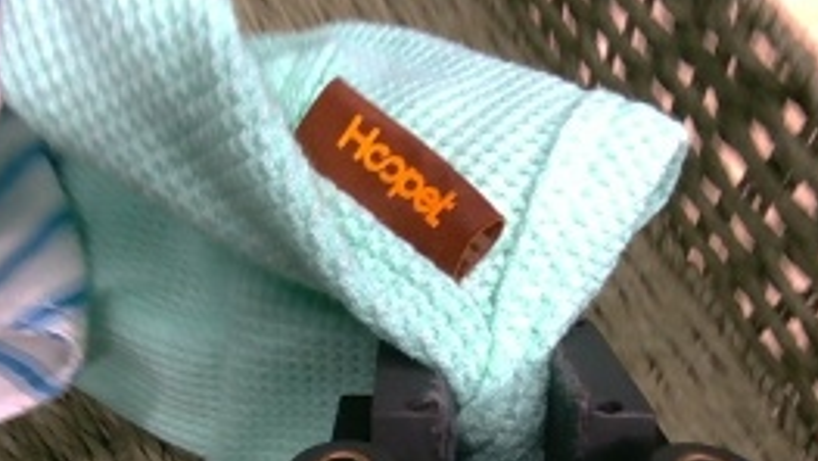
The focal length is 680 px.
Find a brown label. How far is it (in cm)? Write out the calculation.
Location: (365, 154)
Opposite edges: (373, 211), (424, 148)
Size in the image = sqrt((424 - 373)^2 + (211 - 148)^2) = 81 px
True size: about 1.1 cm
Distance from the camera = focal length * true size / size in the image = 680 * 1.1 / 81 = 9.2 cm
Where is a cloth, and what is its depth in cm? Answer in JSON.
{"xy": [222, 341], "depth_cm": 12.7}
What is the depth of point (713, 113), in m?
0.15
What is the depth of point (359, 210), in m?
0.09
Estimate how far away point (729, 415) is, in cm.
17.5
